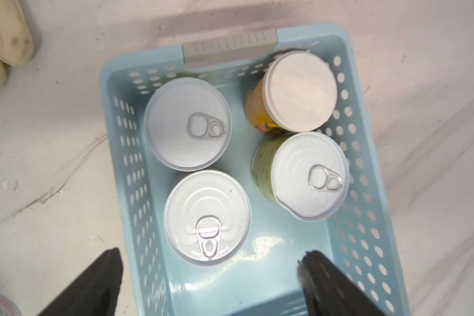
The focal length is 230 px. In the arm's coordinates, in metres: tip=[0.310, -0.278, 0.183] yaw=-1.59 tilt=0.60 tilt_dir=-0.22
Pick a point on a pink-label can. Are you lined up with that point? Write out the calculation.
Pink-label can: pixel (207, 215)
Where the gripper would land if it went straight down: (199, 211)
Offset right in the picture ~ 0.007 m
Offset up in the picture ~ -0.003 m
Picture right, in the arm's axes = (cos(yaw), sin(yaw)) = (cos(-1.59), sin(-1.59)) = (-0.019, -1.000)
Picture up, in the arm's axes = (-sin(yaw), cos(yaw)) = (1.000, -0.019)
Move = offset right * picture right + offset up * picture up = 0.007 * (-0.019, -1.000) + (-0.003) * (1.000, -0.019) = (-0.003, -0.007) m
New position = tip + move = (0.310, -0.278) + (-0.003, -0.007) = (0.307, -0.285) m
Distance to move = sqrt((-0.003)**2 + (-0.007)**2) = 0.008 m
Lined up (within 0.02 m)? 0.008 < 0.02, so yes
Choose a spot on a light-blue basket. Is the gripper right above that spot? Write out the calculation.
Light-blue basket: pixel (134, 176)
Where the gripper would land if it went straight down: (199, 211)
Offset right in the picture ~ -0.057 m
Offset up in the picture ~ 0.028 m
Picture right, in the arm's axes = (cos(yaw), sin(yaw)) = (cos(-1.59), sin(-1.59)) = (-0.019, -1.000)
Picture up, in the arm's axes = (-sin(yaw), cos(yaw)) = (1.000, -0.019)
Move = offset right * picture right + offset up * picture up = -0.057 * (-0.019, -1.000) + 0.028 * (1.000, -0.019) = (0.029, 0.056) m
New position = tip + move = (0.310, -0.278) + (0.029, 0.056) = (0.339, -0.222) m
Distance to move = sqrt(0.029**2 + 0.056**2) = 0.063 m
Lined up (within 0.02 m)? 0.063 >= 0.02, so no
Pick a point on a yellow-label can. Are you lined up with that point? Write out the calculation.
Yellow-label can: pixel (187, 123)
Where the gripper would land if it went straight down: (199, 211)
Offset right in the picture ~ -0.011 m
Offset up in the picture ~ 0.070 m
Picture right, in the arm's axes = (cos(yaw), sin(yaw)) = (cos(-1.59), sin(-1.59)) = (-0.019, -1.000)
Picture up, in the arm's axes = (-sin(yaw), cos(yaw)) = (1.000, -0.019)
Move = offset right * picture right + offset up * picture up = -0.011 * (-0.019, -1.000) + 0.070 * (1.000, -0.019) = (0.070, 0.010) m
New position = tip + move = (0.310, -0.278) + (0.070, 0.010) = (0.380, -0.268) m
Distance to move = sqrt(0.070**2 + 0.010**2) = 0.071 m
Lined up (within 0.02 m)? 0.071 >= 0.02, so no
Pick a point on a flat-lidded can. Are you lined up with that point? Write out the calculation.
Flat-lidded can: pixel (302, 90)
Where the gripper would land if it went straight down: (199, 211)
Offset right in the picture ~ 0.086 m
Offset up in the picture ~ 0.097 m
Picture right, in the arm's axes = (cos(yaw), sin(yaw)) = (cos(-1.59), sin(-1.59)) = (-0.019, -1.000)
Picture up, in the arm's axes = (-sin(yaw), cos(yaw)) = (1.000, -0.019)
Move = offset right * picture right + offset up * picture up = 0.086 * (-0.019, -1.000) + 0.097 * (1.000, -0.019) = (0.095, -0.088) m
New position = tip + move = (0.310, -0.278) + (0.095, -0.088) = (0.405, -0.366) m
Distance to move = sqrt(0.095**2 + (-0.088)**2) = 0.129 m
Lined up (within 0.02 m)? 0.129 >= 0.02, so no
